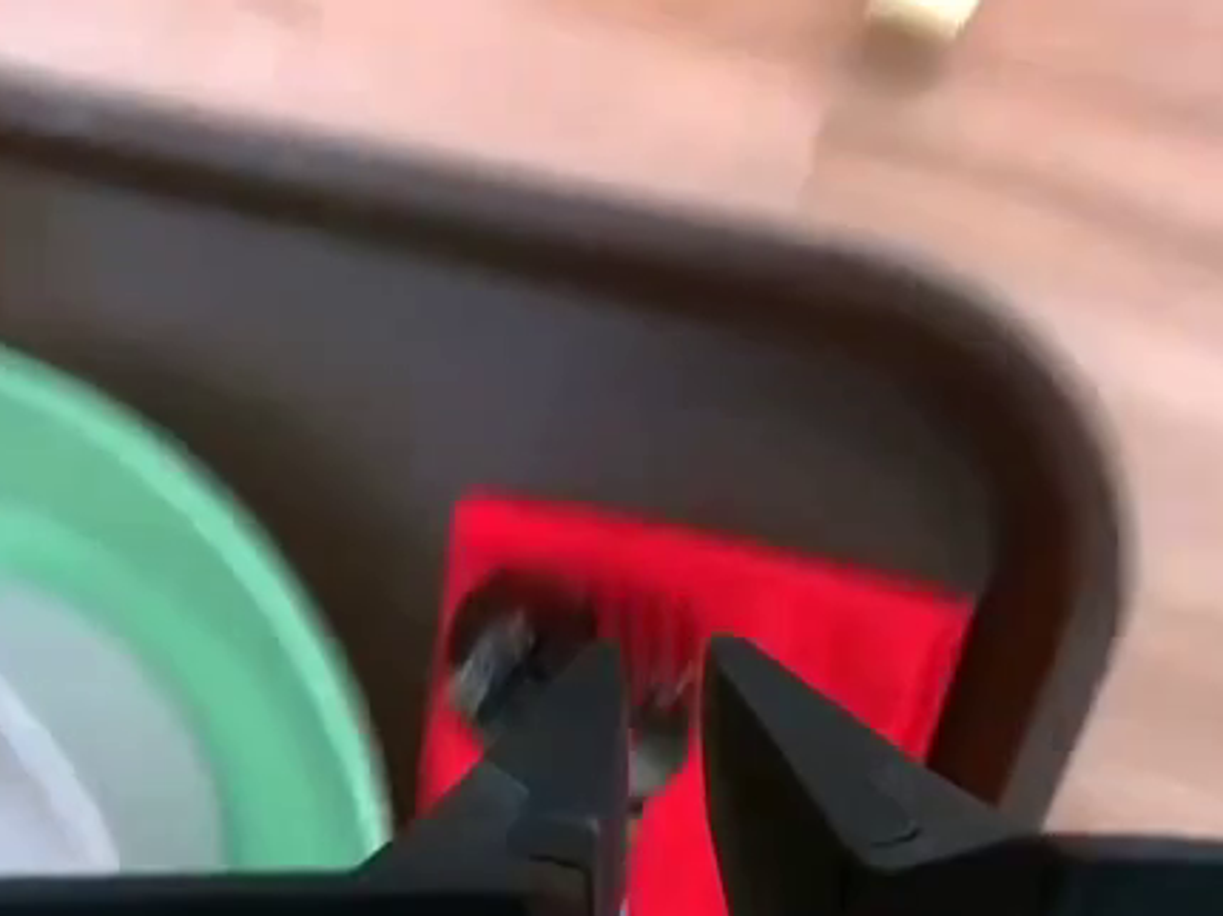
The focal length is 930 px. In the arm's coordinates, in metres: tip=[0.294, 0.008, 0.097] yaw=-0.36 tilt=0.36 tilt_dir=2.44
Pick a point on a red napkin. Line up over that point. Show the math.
Red napkin: at (866, 635)
Spot straight below the gripper: (771, 488)
Error right in the image: about 0.023 m
Error up in the image: about -0.029 m
Image right, in the arm's axes = (cos(yaw), sin(yaw)) = (cos(-0.36), sin(-0.36)) = (0.936, -0.352)
Image up, in the arm's axes = (-sin(yaw), cos(yaw)) = (0.352, 0.936)
Move = error right * image right + error up * image up = 0.023 * (0.936, -0.352) + (-0.029) * (0.352, 0.936) = (0.011, -0.035) m
Target = tip + move = (0.294, 0.008) + (0.011, -0.035) = (0.305, -0.027) m
Length of the move = sqrt(0.011^2 + (-0.035)^2) = 0.037 m
Lined up already (within 0.02 m)? 0.037 >= 0.02, so no
